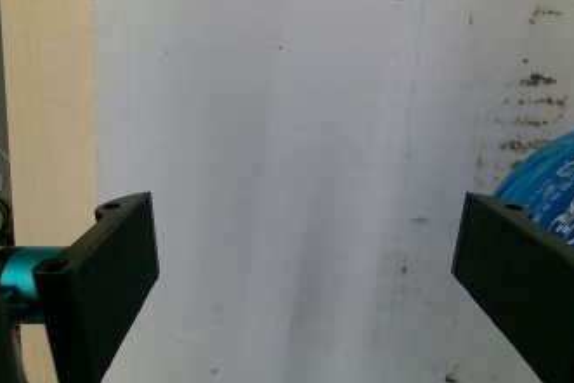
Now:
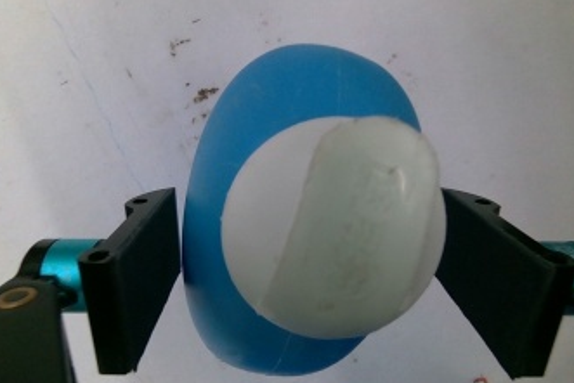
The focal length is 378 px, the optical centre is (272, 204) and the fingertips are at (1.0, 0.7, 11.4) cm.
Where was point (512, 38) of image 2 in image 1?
out of view
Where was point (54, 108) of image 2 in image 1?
[373, 19]
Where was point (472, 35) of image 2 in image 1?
out of view
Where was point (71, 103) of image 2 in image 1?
[393, 22]
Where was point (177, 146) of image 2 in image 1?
[472, 119]
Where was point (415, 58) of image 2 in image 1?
out of view
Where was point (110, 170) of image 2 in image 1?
[388, 107]
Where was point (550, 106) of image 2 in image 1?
out of view
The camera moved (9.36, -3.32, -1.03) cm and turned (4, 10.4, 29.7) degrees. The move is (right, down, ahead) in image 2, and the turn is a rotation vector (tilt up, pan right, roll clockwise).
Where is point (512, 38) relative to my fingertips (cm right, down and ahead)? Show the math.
Same point in image 1: out of view, so can't triangulate
Estimated depth ≈ 22.9 cm
Right of the camera ≈ 14.7 cm
Down from the camera ≈ -10.2 cm
From the fingertips = (right, down, depth) - fingertips = (14.7, -10.2, 22.9) - (1.0, 0.7, 11.4) = (13.7, -10.9, 11.5) cm
Between the fingers? no
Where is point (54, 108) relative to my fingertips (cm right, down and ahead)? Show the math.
Same point in image 1: (373, 19)
Lens distortion: small
With the camera's turn undone = (373, 19) rotated by (-4, -10.4, -29.7) degrees = (210, 44)
Shift in x = 210 - 54 = 156 px
Pixels from centre = 210 - 272 = -62 px
Depth = (focal length × move right - pixels from centre × move ahead) / shift = (378 × 9.36 - (-62) × (-1.03)) / 156 = (3538.08 - 63.86) / 156 = 3474.22 / 156 = 22.3 cm
Right of the camera ≈ -13.0 cm
Down from the camera ≈ -5.8 cm
From the fingertips = (right, down, depth) - fingertips = (-13.0, -5.8, 22.3) - (1.0, 0.7, 11.4) = (-14.0, -6.5, 10.9) cm
Between the fingers? no
